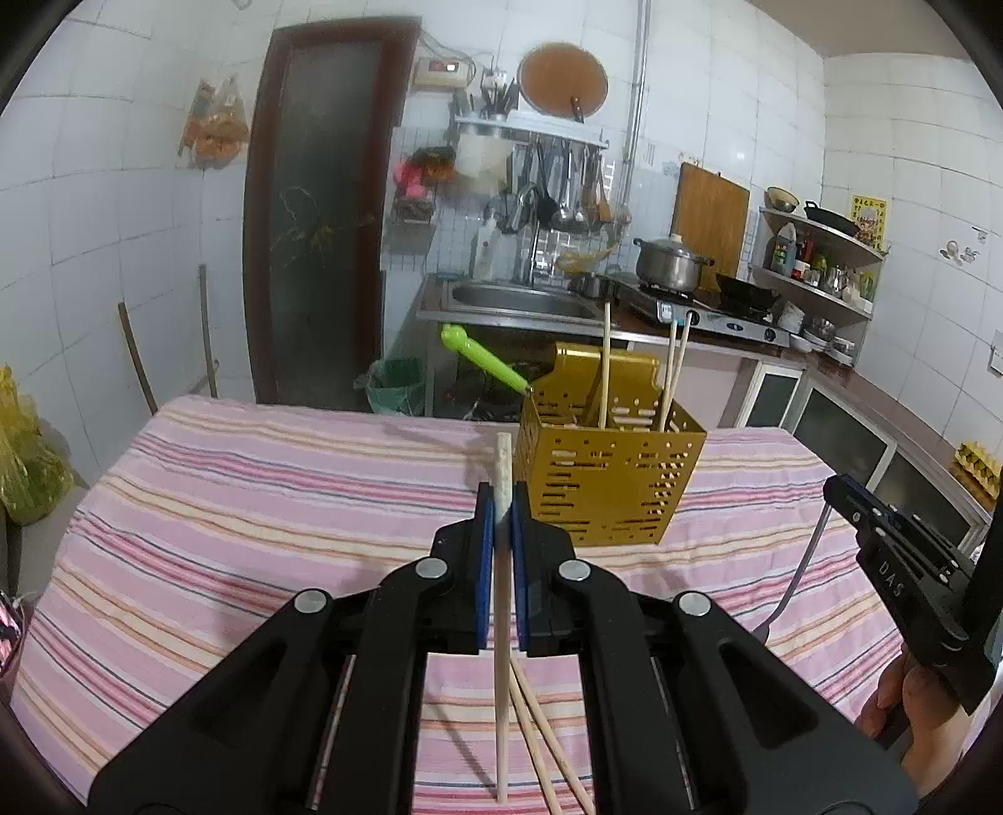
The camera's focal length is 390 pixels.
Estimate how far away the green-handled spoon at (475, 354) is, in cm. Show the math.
Real span ≈ 8.7 cm
Edges: (442, 327), (525, 395)
Span in pixels = √((525 - 442)² + (395 - 327)²) = 107 px
Distance = focal length × real span / span in pixels = 390 × 8.7 / 107 = 31.7 cm
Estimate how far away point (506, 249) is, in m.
1.417
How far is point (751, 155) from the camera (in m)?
1.339
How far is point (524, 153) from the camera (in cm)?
123.7
